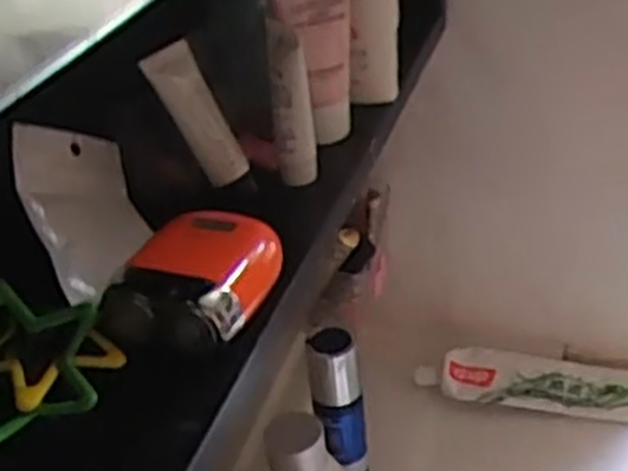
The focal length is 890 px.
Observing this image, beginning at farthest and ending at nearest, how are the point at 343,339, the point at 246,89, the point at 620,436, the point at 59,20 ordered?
1. the point at 59,20
2. the point at 620,436
3. the point at 343,339
4. the point at 246,89

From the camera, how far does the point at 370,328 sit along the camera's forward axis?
28.75 inches

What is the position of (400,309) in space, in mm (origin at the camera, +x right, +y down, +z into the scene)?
(71, 60, 729)

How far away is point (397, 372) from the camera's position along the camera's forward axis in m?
0.74

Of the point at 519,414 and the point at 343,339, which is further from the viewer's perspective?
the point at 519,414

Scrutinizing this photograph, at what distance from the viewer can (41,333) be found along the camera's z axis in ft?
1.01

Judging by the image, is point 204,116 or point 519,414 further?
point 519,414

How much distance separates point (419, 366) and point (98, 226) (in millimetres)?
430

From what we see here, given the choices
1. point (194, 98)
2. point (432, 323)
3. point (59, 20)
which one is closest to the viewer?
point (194, 98)

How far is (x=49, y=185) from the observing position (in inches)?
13.76

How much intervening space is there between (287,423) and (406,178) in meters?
0.24

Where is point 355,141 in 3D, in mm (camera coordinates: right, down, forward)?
(21, -47, 444)

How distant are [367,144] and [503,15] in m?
0.27

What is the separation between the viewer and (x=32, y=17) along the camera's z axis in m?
1.17

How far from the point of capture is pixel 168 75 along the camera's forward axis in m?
0.37

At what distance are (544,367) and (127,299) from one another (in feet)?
1.58

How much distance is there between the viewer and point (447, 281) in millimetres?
723

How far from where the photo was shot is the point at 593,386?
0.70 metres

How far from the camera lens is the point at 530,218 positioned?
707 millimetres

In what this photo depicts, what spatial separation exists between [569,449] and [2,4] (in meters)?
0.91

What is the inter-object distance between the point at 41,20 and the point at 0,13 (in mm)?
68

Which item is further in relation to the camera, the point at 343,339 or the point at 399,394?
the point at 399,394

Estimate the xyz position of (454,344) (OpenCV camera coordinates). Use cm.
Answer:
(11.6, 9.0, 73.7)
